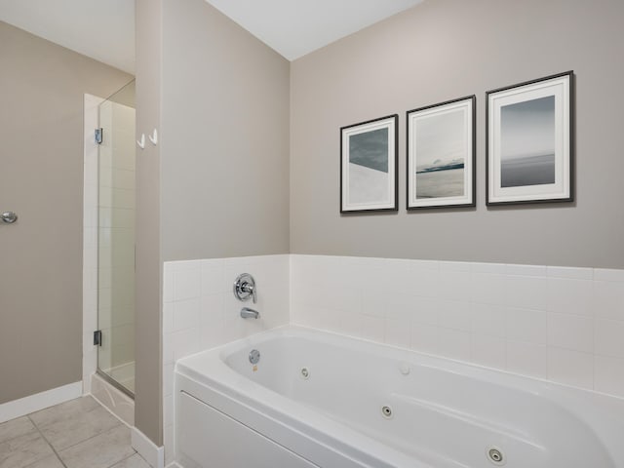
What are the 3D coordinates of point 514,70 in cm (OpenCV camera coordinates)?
(98, -79, 149)

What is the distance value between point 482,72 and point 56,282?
296 centimetres

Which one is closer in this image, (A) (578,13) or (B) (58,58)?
(A) (578,13)

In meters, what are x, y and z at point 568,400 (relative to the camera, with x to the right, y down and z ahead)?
(1.05, 0.68, 1.26)

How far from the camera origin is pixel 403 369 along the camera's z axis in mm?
1653

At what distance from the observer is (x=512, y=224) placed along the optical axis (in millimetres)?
1495

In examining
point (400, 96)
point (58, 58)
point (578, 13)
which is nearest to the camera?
point (578, 13)

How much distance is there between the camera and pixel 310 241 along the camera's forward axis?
226 centimetres

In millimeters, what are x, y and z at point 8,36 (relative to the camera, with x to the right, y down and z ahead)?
(-1931, -1255, 1960)

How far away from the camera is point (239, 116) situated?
1.97 meters

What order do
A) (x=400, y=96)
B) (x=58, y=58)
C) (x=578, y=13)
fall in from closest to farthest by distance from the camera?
(x=578, y=13)
(x=400, y=96)
(x=58, y=58)

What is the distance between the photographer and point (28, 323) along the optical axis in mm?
2039

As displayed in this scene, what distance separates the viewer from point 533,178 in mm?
1443

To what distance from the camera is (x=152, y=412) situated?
158 cm

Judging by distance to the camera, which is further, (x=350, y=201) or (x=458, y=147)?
(x=350, y=201)

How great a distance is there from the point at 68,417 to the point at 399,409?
80.9 inches

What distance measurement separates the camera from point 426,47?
1.75 meters

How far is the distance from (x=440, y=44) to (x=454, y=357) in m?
1.71

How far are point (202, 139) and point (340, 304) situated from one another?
4.40 ft

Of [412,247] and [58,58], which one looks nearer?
[412,247]

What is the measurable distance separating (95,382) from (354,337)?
6.31 feet

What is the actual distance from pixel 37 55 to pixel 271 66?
5.16 ft

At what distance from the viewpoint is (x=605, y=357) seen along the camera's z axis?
1.30m
